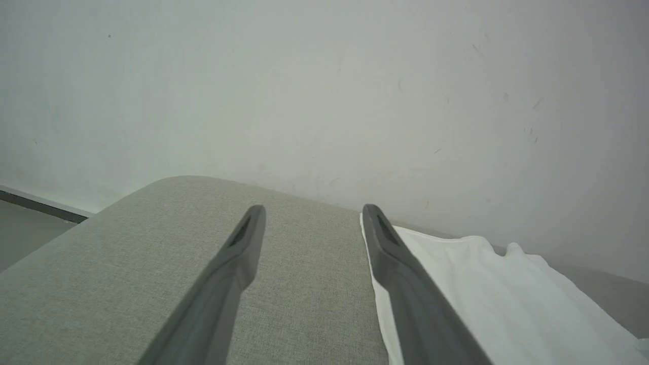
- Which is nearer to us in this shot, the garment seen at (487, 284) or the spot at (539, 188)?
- The garment seen at (487, 284)
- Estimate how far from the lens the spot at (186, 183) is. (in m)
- 0.453 meters
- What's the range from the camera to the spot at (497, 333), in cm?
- 25.0 centimeters
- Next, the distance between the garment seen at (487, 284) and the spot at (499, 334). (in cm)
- 7.5 centimeters
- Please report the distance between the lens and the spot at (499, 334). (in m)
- 0.248 meters
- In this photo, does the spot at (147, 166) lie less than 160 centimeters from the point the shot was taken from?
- Yes
